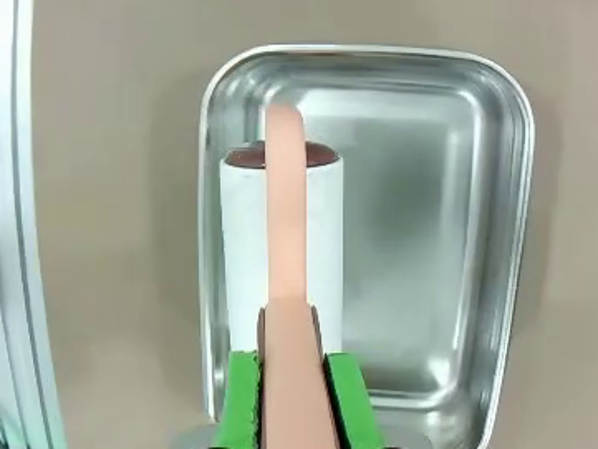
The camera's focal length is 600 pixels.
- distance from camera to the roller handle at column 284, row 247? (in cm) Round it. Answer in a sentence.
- The roller handle at column 284, row 247 appears at a camera distance of 17 centimeters.
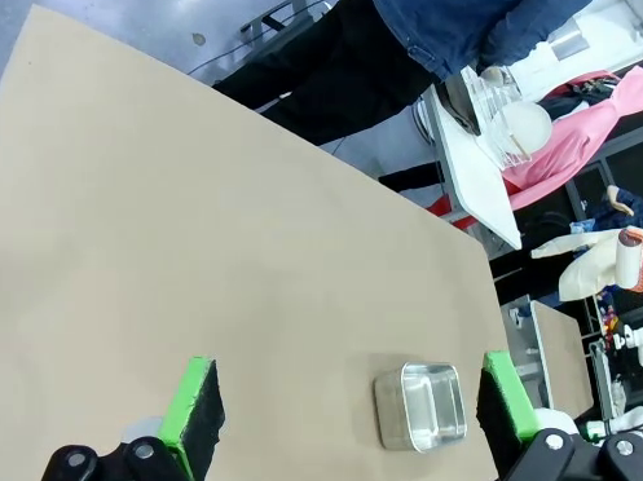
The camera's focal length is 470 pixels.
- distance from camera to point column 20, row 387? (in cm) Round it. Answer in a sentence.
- Point column 20, row 387 appears at a camera distance of 29 centimeters.
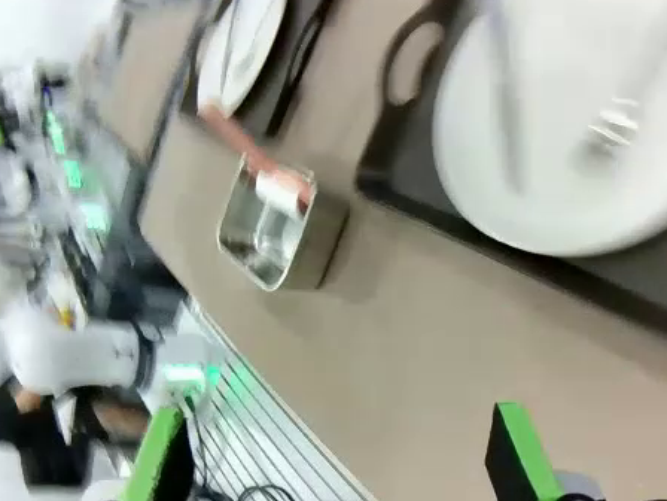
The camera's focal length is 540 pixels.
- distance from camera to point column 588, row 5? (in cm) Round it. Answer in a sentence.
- Point column 588, row 5 appears at a camera distance of 37 centimeters.
